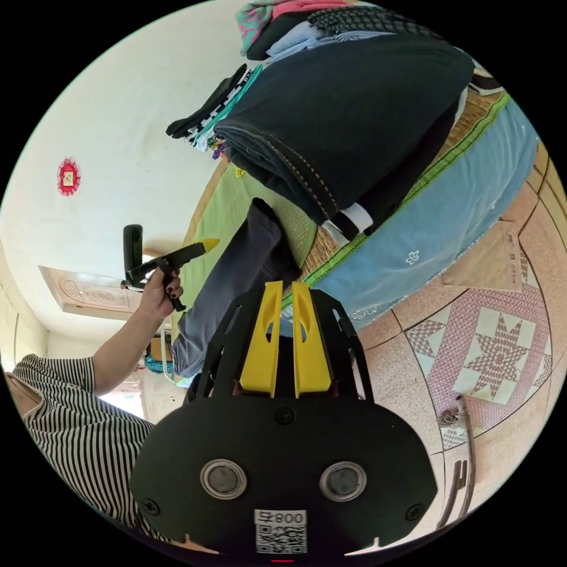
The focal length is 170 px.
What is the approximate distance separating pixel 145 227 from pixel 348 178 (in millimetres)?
1610

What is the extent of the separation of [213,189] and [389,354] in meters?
1.334

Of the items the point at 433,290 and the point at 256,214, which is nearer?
the point at 256,214

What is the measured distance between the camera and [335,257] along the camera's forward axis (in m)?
0.230

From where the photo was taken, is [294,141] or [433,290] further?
[433,290]

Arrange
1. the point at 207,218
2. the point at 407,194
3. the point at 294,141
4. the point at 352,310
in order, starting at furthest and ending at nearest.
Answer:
the point at 207,218 → the point at 352,310 → the point at 407,194 → the point at 294,141

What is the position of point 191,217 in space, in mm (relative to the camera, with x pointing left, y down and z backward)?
(795, -592, -1181)

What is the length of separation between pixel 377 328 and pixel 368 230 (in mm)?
729

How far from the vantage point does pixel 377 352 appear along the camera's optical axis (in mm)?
727

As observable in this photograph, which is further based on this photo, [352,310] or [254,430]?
[352,310]

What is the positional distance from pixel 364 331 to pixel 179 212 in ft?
5.061

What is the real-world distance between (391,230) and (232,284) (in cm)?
37.6

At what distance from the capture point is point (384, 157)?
8.2cm

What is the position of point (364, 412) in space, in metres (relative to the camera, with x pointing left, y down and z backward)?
(-0.027, 0.042, -0.044)

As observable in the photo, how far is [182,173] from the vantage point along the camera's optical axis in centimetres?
84.4

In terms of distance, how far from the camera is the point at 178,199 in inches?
39.21

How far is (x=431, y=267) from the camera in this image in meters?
0.285

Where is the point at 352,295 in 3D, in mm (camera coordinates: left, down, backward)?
(-122, 11, -291)

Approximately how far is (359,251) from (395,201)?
0.284 ft

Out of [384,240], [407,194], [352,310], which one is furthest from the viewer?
[352,310]

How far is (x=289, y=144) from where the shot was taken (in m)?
0.094

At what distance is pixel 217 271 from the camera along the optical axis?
470mm

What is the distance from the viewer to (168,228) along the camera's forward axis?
3.809ft
